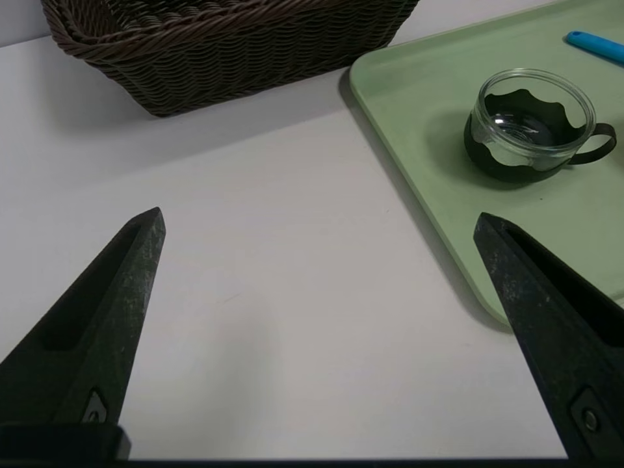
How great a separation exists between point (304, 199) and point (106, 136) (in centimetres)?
18.1

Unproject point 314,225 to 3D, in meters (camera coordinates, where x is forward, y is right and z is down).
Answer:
(0.302, 0.001, -0.006)

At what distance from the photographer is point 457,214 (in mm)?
305

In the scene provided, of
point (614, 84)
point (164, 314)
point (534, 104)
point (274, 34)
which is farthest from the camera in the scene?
point (614, 84)

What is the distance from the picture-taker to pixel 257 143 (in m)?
0.339

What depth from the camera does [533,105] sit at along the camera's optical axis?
32.4 cm

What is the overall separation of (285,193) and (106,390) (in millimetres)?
245

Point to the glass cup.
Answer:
(530,126)

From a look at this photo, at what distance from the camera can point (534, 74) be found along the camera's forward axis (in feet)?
1.004

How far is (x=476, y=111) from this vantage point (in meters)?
0.297

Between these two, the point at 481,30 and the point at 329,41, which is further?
the point at 481,30

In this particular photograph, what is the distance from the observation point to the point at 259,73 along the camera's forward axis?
0.344 meters

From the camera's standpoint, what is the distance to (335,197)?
0.314m

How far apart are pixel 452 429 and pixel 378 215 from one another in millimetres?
144

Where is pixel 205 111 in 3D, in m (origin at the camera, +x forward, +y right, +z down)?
(0.358, -0.092, -0.106)

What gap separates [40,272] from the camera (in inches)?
11.09

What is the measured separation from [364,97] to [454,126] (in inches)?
3.01

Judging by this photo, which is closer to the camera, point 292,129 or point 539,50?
point 292,129
